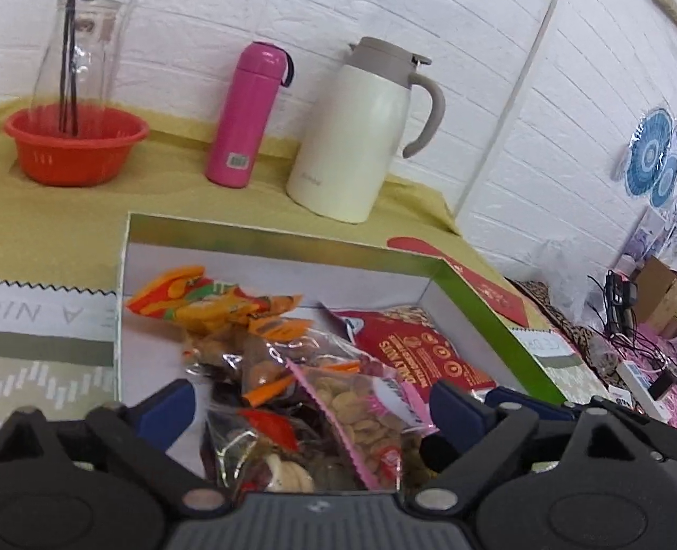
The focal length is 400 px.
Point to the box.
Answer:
[485,317]

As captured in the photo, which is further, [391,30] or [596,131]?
[596,131]

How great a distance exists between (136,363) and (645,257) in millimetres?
1706

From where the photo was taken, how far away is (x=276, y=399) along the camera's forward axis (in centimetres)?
18.1

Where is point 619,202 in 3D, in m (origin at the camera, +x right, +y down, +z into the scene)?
(0.878, -0.230, 0.992)

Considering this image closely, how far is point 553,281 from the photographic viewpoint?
0.919 meters

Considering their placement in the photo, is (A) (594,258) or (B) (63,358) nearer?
(B) (63,358)

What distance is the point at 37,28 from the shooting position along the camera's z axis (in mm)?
337

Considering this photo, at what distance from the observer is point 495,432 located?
82 mm

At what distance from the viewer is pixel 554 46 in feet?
2.030

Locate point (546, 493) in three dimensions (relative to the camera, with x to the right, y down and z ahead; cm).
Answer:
(3.7, 3.8, 5.5)

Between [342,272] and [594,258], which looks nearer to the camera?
[342,272]

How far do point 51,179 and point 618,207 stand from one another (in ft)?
4.459

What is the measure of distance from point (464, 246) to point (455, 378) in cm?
45.4

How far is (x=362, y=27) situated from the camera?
0.513 meters

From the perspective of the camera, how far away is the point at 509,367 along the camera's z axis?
0.289 metres

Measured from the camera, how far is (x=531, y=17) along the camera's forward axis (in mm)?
572

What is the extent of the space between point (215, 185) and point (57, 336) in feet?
1.107
